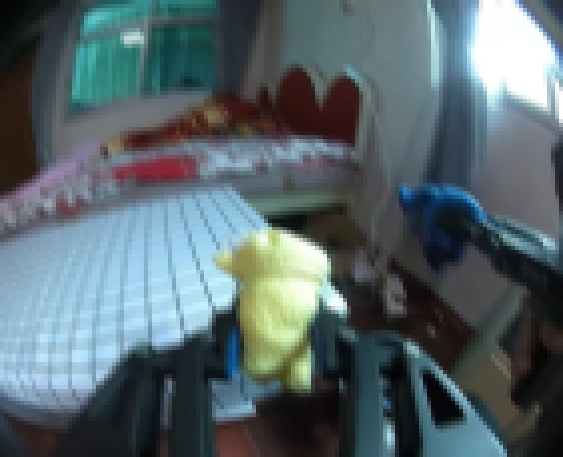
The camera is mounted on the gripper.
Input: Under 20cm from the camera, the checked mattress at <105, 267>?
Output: no
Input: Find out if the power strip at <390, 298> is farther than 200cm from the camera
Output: no
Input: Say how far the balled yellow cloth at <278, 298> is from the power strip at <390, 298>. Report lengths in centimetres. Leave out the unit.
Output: 86.5
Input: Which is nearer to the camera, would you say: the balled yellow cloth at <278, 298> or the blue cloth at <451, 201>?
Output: balled yellow cloth
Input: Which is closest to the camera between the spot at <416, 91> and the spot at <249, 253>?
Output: spot at <249, 253>
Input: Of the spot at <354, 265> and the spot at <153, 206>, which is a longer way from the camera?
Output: spot at <354, 265>
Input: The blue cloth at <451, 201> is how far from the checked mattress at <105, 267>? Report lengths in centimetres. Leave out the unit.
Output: 49.4
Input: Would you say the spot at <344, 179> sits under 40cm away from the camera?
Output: no
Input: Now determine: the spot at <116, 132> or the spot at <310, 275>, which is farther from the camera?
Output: spot at <116, 132>
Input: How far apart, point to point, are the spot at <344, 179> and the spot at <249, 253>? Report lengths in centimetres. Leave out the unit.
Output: 99.6
